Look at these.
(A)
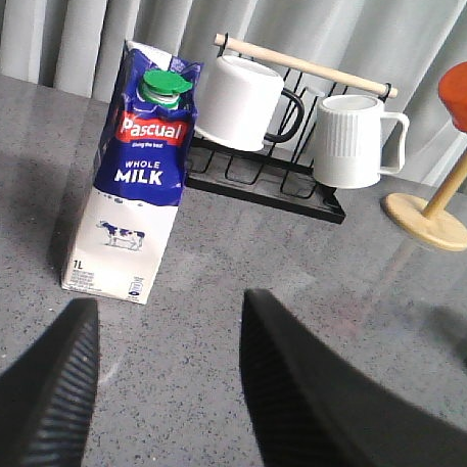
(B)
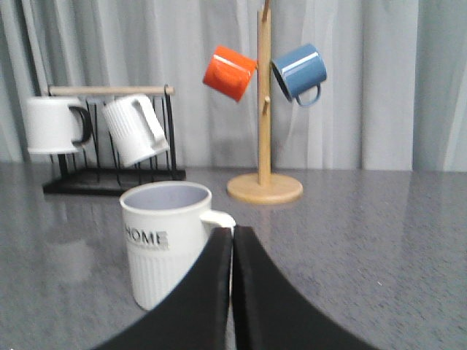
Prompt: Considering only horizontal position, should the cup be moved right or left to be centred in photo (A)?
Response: left

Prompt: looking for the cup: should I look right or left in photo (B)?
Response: left

